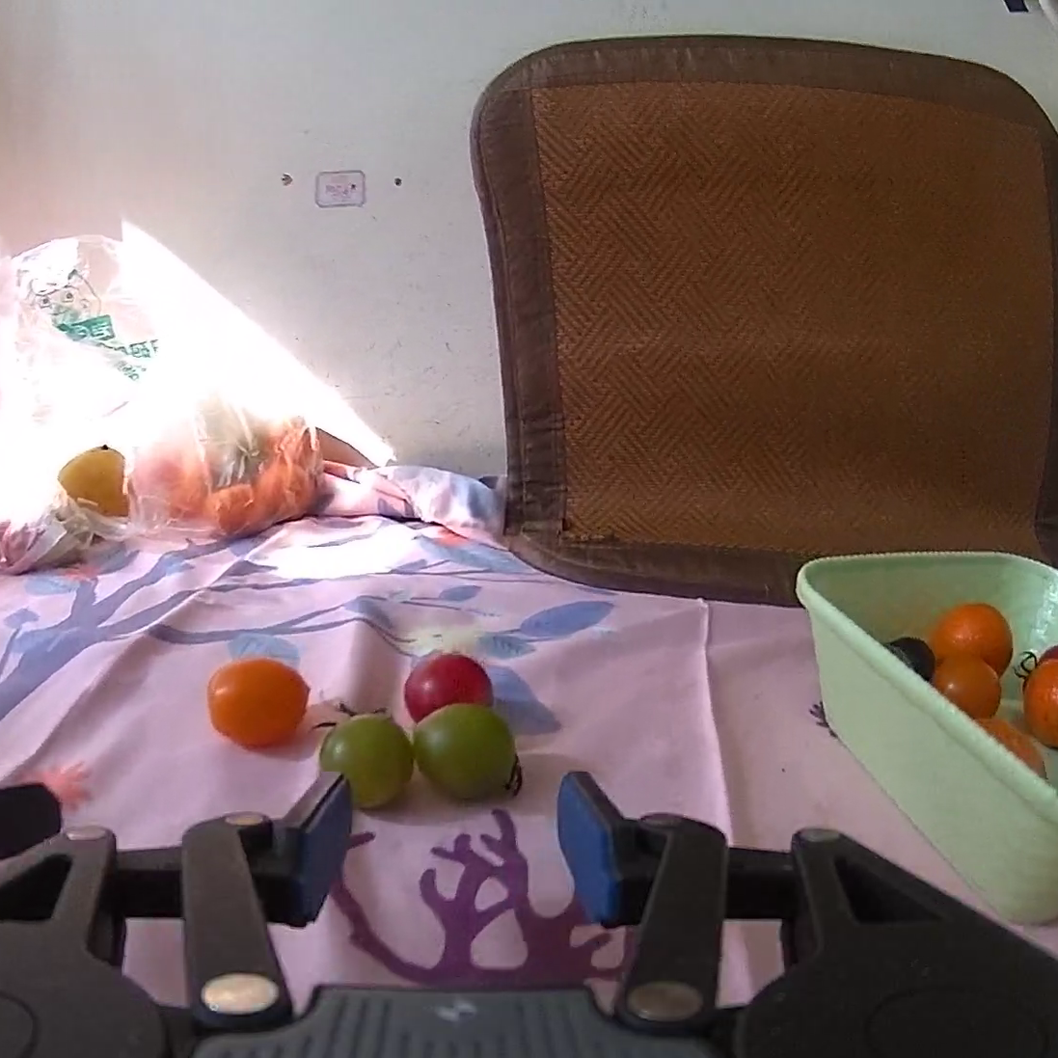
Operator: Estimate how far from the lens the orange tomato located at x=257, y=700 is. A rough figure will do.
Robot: 0.23 meters
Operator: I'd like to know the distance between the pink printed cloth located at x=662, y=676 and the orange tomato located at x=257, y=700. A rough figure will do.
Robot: 0.15 meters
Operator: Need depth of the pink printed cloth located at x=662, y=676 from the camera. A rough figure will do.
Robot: 0.28 meters
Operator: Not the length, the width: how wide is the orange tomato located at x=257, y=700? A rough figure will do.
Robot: 0.03 meters
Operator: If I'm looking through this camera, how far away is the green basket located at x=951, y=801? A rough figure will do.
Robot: 0.17 meters
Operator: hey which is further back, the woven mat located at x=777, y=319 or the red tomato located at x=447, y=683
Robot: the woven mat
